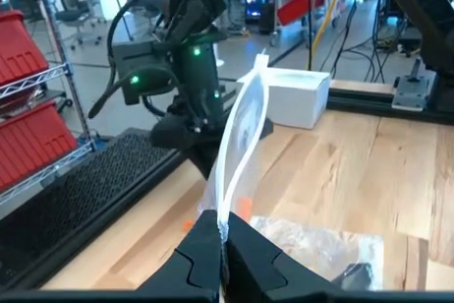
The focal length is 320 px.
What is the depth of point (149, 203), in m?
0.476
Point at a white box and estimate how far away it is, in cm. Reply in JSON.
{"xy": [298, 87], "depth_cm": 57.9}
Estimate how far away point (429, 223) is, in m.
0.383
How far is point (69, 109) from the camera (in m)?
2.842
